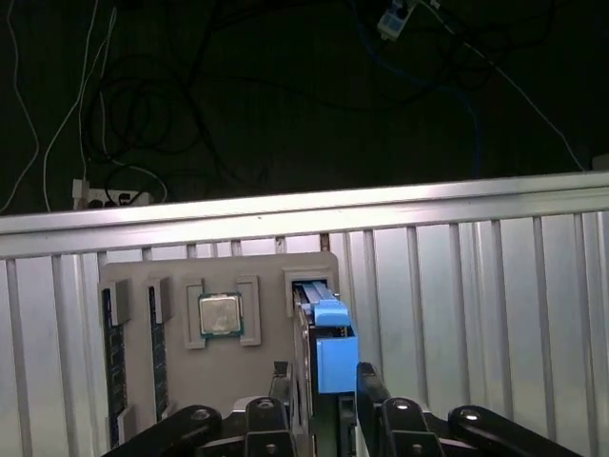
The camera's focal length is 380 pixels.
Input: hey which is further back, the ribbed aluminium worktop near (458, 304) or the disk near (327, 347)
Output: The more distant is the ribbed aluminium worktop.
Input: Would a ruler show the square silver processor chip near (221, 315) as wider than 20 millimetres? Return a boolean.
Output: True
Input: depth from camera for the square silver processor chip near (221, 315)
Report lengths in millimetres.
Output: Estimated at 316 millimetres.
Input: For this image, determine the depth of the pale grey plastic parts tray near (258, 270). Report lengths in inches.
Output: I'd estimate 13.0 inches.
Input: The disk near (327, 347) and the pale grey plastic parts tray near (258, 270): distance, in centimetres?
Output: They're about 15.9 centimetres apart.
